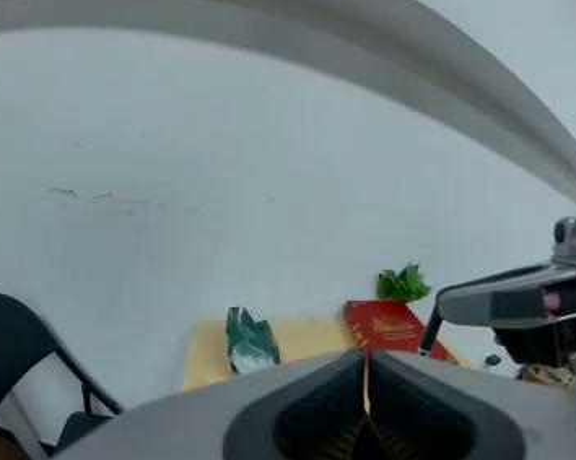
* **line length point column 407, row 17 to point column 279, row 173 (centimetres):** 45.1
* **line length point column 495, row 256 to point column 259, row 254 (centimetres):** 86.4
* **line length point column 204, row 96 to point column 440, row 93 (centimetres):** 59.8
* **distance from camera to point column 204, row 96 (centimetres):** 48.7
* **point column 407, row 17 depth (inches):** 15.1
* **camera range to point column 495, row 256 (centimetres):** 71.8
